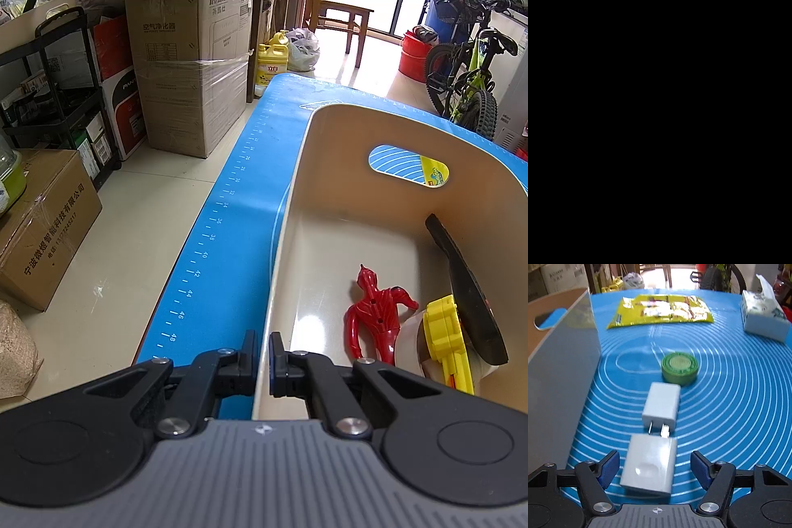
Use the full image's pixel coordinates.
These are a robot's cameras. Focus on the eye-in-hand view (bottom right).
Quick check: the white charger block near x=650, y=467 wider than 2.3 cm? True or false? true
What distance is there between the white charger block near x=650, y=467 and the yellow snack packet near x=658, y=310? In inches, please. 13.1
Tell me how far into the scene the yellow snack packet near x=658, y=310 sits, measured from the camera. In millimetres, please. 349
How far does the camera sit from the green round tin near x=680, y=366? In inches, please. 8.9
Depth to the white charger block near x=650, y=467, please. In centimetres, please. 15.1
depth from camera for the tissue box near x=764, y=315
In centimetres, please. 25.6
